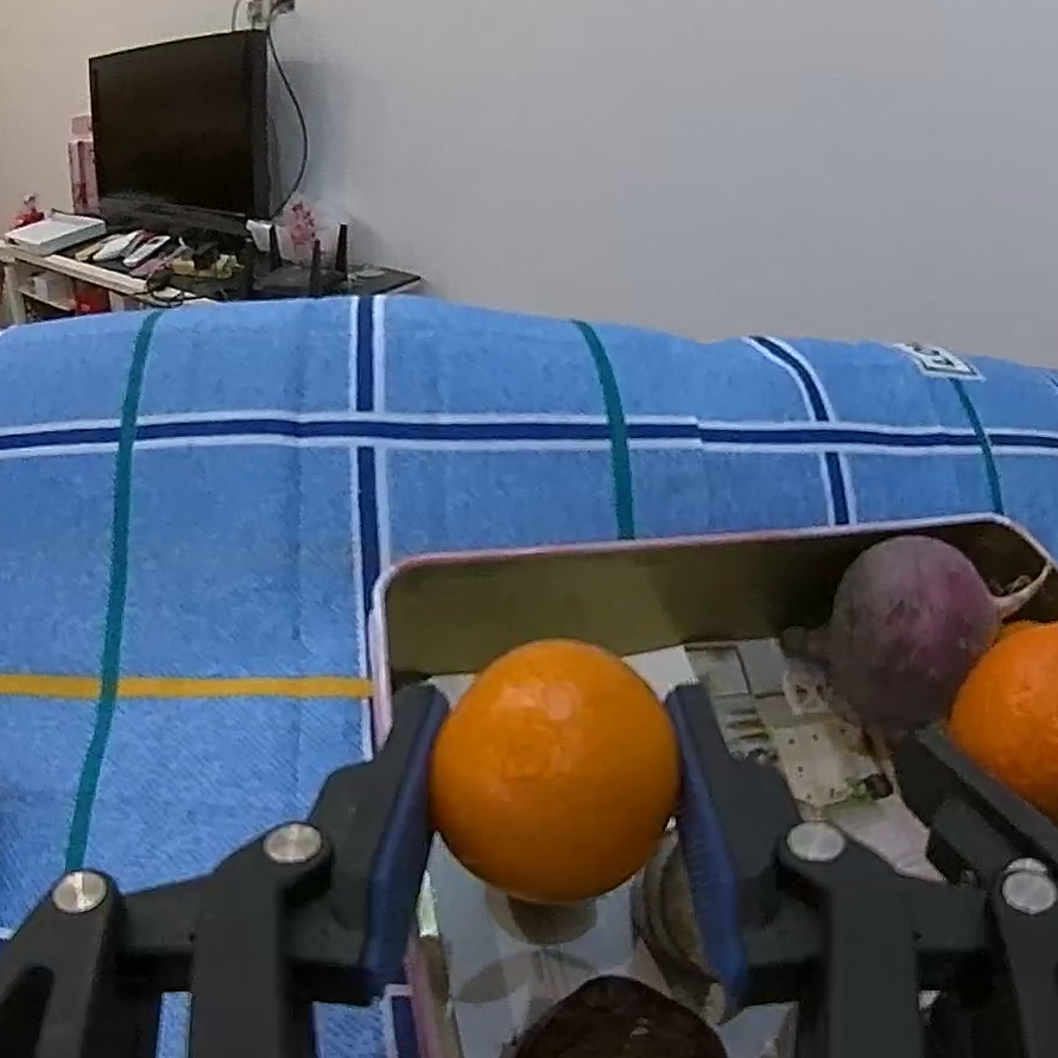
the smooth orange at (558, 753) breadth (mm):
34
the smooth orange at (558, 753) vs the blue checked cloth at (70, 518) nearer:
smooth orange
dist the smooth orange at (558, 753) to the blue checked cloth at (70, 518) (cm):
18
